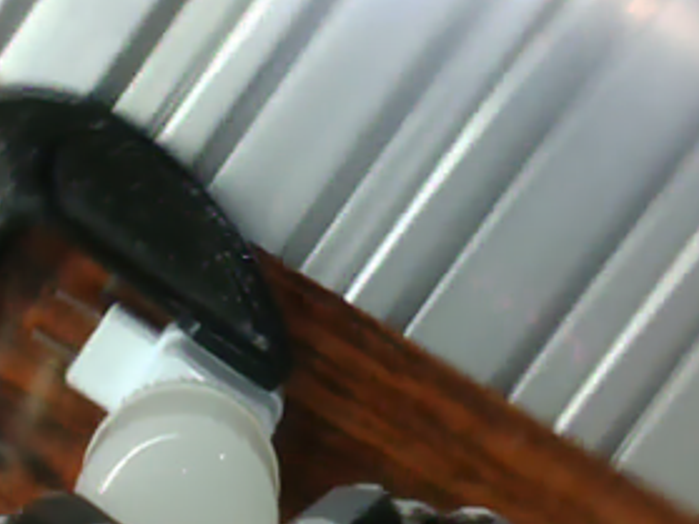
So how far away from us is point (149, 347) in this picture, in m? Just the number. 0.347
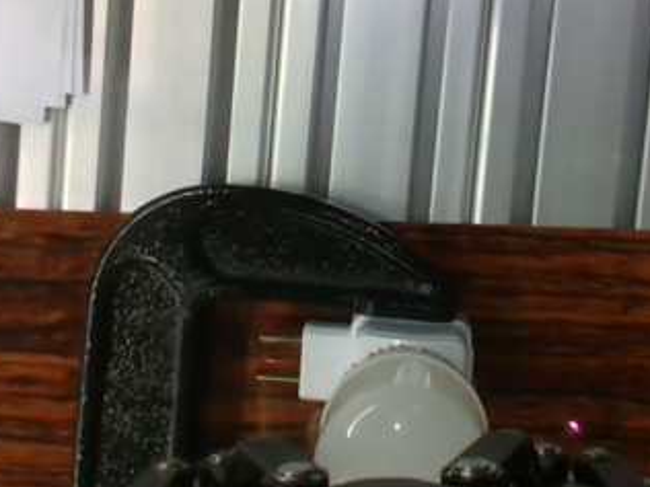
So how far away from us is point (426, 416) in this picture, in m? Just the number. 0.234
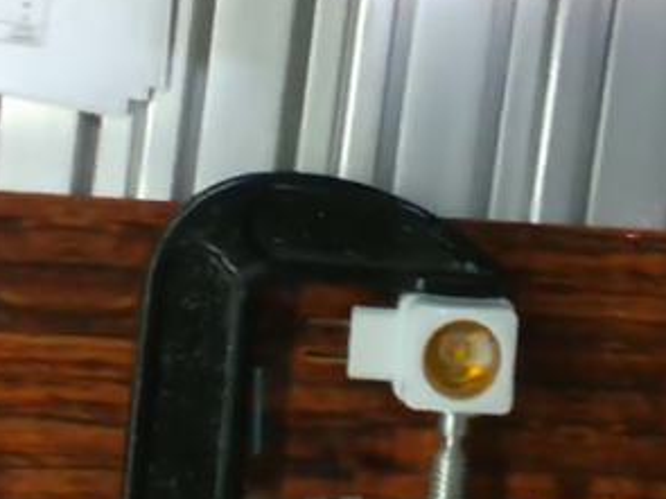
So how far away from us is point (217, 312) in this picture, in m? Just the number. 0.398
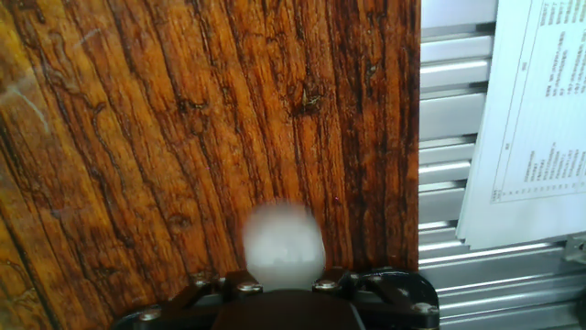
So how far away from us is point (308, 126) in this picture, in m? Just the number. 0.286
